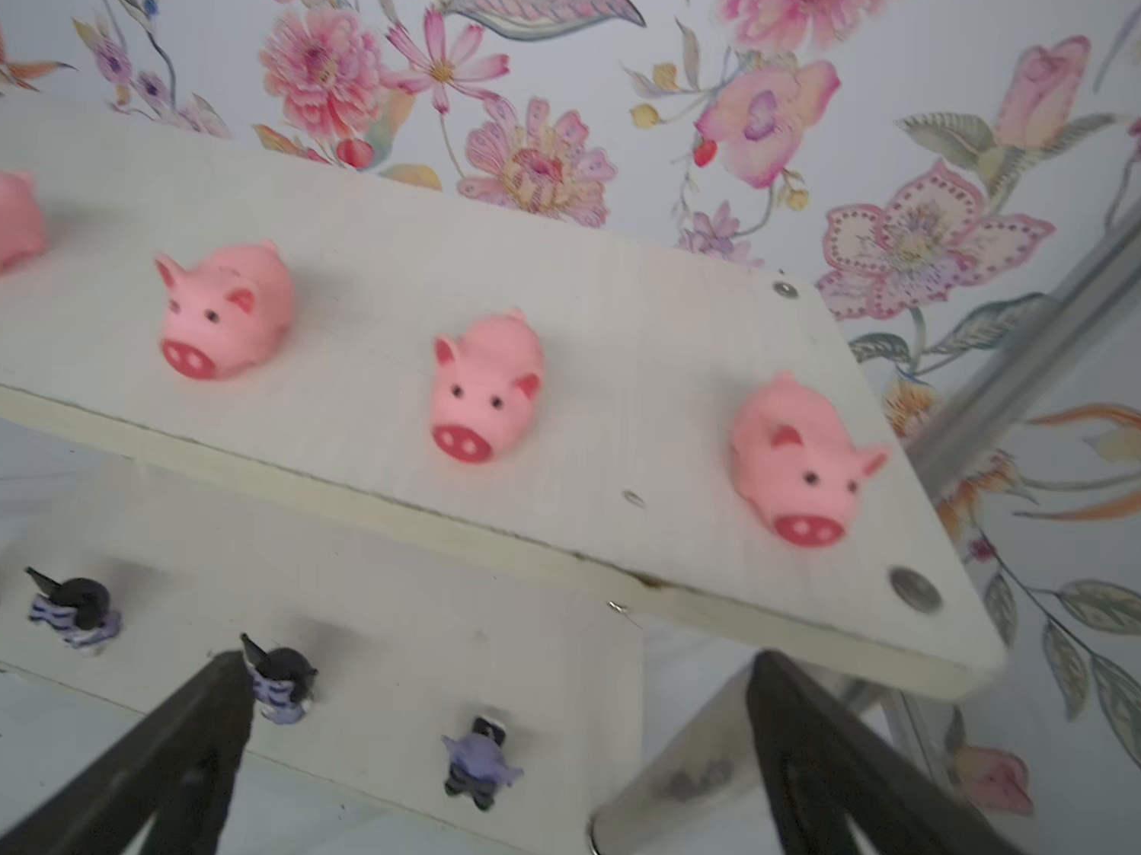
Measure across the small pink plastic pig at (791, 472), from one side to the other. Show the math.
True size ~ 3.5 cm
Edge pixels: (758, 515), (837, 414)
Size in pixels = sqrt((837 - 758)**2 + (515 - 414)**2) = 128 px
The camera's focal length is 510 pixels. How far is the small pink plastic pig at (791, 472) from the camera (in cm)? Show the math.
Depth = focal length * true size / size in pixels = 510 * 3.5 / 128 = 13.9 cm
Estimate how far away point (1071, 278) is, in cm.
44.2
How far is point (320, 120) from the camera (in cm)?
50.6
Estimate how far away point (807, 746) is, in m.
0.08
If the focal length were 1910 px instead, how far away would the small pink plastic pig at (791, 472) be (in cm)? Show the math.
Depth = focal length * true size / size in pixels = 1910 * 3.5 / 128 = 52.2 cm
